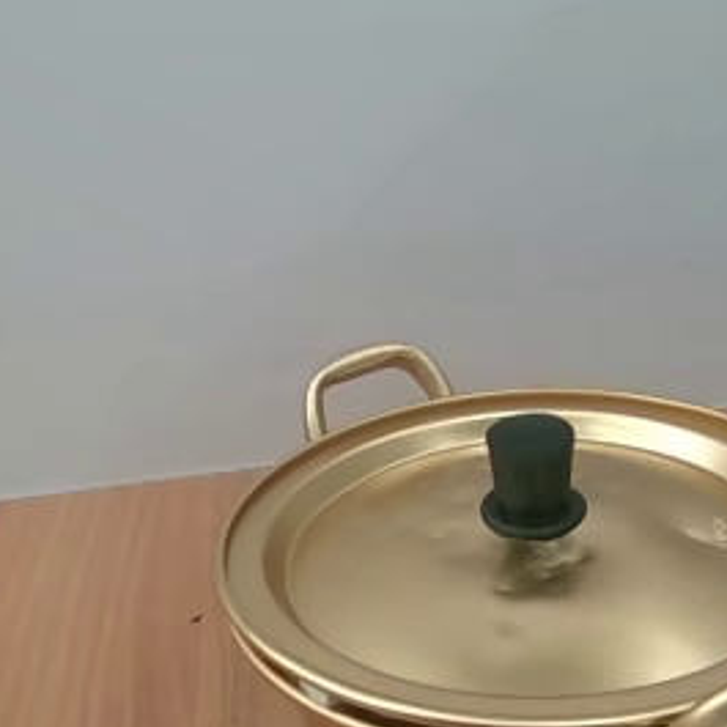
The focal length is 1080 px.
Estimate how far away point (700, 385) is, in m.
0.49
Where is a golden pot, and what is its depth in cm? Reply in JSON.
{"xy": [544, 673], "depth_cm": 23.6}
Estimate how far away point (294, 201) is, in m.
0.44
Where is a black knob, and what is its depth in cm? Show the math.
Location: (533, 503)
Opposite edges: (533, 415), (533, 539)
Size in the image = 539 - 415 = 124 px
True size ≈ 3.2 cm
Depth = focal length * true size / size in the image = 1080 * 3.2 / 124 = 27.9 cm
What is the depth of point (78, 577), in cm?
42.9
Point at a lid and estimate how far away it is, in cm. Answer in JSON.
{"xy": [423, 566], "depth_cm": 27.6}
